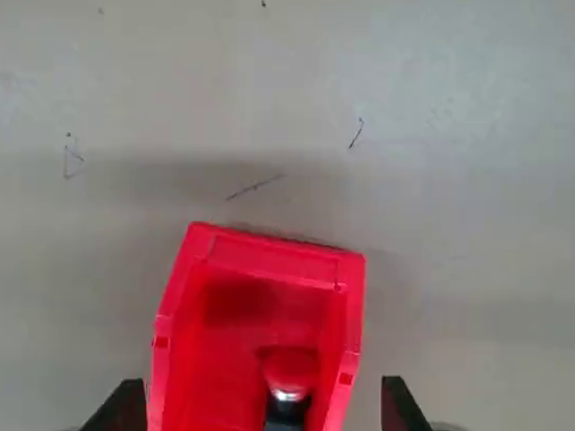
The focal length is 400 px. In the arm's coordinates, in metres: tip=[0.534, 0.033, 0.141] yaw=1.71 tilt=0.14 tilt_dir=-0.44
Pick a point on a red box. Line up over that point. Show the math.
Red box: pixel (215, 331)
Where the gripper would land: (289, 280)
Offset right in the image ≈ -0.055 m
Offset up in the image ≈ -0.042 m
Image right, in the arm's axes = (cos(yaw), sin(yaw)) = (cos(1.71), sin(1.71)) = (-0.139, 0.990)
Image up, in the arm's axes = (-sin(yaw), cos(yaw)) = (-0.990, -0.139)
Move = offset right * image right + offset up * image up = -0.055 * (-0.139, 0.990) + (-0.042) * (-0.990, -0.139) = (0.049, -0.049) m
New position = tip + move = (0.534, 0.033) + (0.049, -0.049) = (0.583, -0.016) m
Length of the move = sqrt(0.049^2 + (-0.049)^2) = 0.069 m
Lined up to begin with (within 0.02 m)? 0.069 >= 0.02, so no
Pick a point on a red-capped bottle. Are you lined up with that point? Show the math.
Red-capped bottle: pixel (288, 374)
Where the gripper would land: (289, 280)
Offset right in the image ≈ -0.001 m
Offset up in the image ≈ -0.060 m
Image right, in the arm's axes = (cos(yaw), sin(yaw)) = (cos(1.71), sin(1.71)) = (-0.139, 0.990)
Image up, in the arm's axes = (-sin(yaw), cos(yaw)) = (-0.990, -0.139)
Move = offset right * image right + offset up * image up = -0.001 * (-0.139, 0.990) + (-0.060) * (-0.990, -0.139) = (0.060, 0.007) m
New position = tip + move = (0.534, 0.033) + (0.060, 0.007) = (0.594, 0.040) m
Length of the move = sqrt(0.060^2 + 0.007^2) = 0.060 m
Lined up (within 0.02 m)? 0.060 >= 0.02, so no
